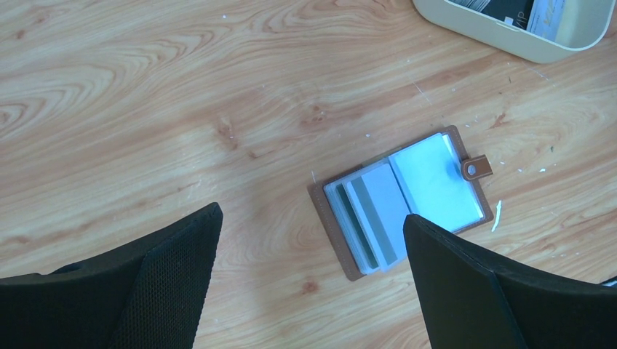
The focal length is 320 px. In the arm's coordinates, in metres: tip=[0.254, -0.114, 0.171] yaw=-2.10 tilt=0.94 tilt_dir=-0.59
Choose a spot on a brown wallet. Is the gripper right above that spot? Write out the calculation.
Brown wallet: at (476, 170)
Spot straight below the gripper: (301, 206)
Offset right in the image: about 0.163 m
Offset up in the image: about 0.038 m
Image right, in the arm's axes = (cos(yaw), sin(yaw)) = (cos(-2.10), sin(-2.10)) = (-0.505, -0.863)
Image up, in the arm's axes = (-sin(yaw), cos(yaw)) = (0.863, -0.505)
Move = offset right * image right + offset up * image up = 0.163 * (-0.505, -0.863) + 0.038 * (0.863, -0.505) = (-0.050, -0.160) m
New position = tip + move = (0.254, -0.114) + (-0.050, -0.160) = (0.204, -0.274) m
Distance to move = sqrt((-0.050)^2 + (-0.160)^2) = 0.168 m
Lined up (within 0.02 m)? 0.168 >= 0.02, so no
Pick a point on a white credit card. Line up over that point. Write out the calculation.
White credit card: at (543, 19)
Spot straight below the gripper: (301, 206)
Offset right in the image: about 0.235 m
Offset up in the image: about 0.189 m
Image right, in the arm's axes = (cos(yaw), sin(yaw)) = (cos(-2.10), sin(-2.10)) = (-0.505, -0.863)
Image up, in the arm's axes = (-sin(yaw), cos(yaw)) = (0.863, -0.505)
Move = offset right * image right + offset up * image up = 0.235 * (-0.505, -0.863) + 0.189 * (0.863, -0.505) = (0.044, -0.298) m
New position = tip + move = (0.254, -0.114) + (0.044, -0.298) = (0.298, -0.412) m
Distance to move = sqrt(0.044^2 + (-0.298)^2) = 0.301 m
Lined up to begin with (within 0.02 m)? 0.301 >= 0.02, so no
